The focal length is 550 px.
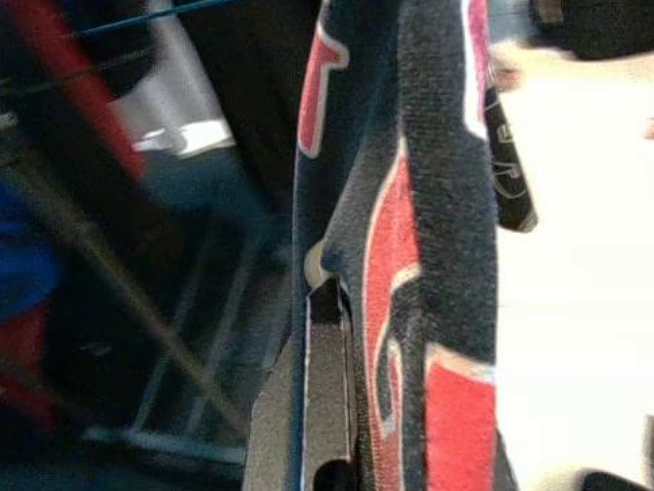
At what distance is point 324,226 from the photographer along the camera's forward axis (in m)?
0.095

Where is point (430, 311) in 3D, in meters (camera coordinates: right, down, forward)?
(0.011, 0.007, 0.061)

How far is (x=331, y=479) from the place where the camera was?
6.8 centimetres

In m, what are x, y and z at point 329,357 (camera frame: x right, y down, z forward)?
(0.000, 0.016, 0.079)

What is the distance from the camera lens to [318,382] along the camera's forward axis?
0.250 ft

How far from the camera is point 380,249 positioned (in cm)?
6.9

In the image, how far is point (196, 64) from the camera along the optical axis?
0.846 m

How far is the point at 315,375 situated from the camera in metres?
0.077

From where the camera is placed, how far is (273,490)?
68 mm

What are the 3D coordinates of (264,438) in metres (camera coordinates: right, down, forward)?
(-0.009, 0.026, 0.075)

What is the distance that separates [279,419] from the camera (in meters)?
0.077

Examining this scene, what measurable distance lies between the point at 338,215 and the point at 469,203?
3.0 cm

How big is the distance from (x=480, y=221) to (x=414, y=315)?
0.013 meters

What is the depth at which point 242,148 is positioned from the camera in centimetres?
99.0
